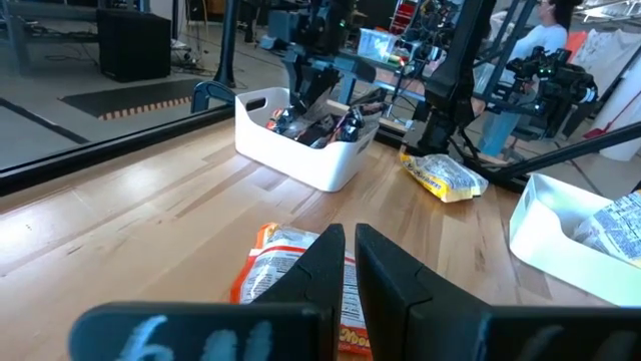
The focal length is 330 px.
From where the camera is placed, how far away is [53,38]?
298.3cm

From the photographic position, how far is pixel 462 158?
2.131 feet

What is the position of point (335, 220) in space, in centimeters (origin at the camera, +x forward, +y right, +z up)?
(40.3, 1.5, -4.6)

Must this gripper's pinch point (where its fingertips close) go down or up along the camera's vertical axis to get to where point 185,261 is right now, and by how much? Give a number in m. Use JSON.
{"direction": "down", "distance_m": 0.051}

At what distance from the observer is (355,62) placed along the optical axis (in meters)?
0.393

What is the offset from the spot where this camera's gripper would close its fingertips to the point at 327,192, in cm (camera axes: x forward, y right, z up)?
(34.9, -0.4, 0.7)

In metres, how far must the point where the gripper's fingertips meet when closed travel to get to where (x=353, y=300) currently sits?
0.163

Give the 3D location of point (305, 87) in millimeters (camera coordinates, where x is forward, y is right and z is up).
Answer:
(453, -23, 133)

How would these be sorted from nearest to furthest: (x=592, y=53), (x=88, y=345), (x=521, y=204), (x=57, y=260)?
(x=88, y=345)
(x=57, y=260)
(x=521, y=204)
(x=592, y=53)

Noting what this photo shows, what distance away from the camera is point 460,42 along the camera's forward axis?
57.0cm

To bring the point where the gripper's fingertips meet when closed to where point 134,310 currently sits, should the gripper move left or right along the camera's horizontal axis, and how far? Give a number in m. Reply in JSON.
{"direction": "left", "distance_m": 0.030}

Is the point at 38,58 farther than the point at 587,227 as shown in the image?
Yes

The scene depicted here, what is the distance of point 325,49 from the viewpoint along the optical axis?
426mm

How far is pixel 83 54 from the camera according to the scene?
3.295 m

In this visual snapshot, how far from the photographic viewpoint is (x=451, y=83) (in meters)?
0.584

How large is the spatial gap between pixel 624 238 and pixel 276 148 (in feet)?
1.440

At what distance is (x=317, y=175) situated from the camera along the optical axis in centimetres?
44.5

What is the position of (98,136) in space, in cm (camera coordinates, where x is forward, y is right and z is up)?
(206.0, -143.5, 29.7)

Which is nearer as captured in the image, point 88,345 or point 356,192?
point 88,345

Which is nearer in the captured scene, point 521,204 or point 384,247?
point 384,247

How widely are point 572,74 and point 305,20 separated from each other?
4.936 feet

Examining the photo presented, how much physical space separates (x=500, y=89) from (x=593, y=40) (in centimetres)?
447.9

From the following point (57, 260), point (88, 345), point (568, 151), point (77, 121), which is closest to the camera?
point (88, 345)

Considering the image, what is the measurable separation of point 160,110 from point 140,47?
84.9 cm

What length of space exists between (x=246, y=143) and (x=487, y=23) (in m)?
0.451

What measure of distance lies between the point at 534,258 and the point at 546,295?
2.13 inches

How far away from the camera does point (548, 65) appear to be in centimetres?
154.0
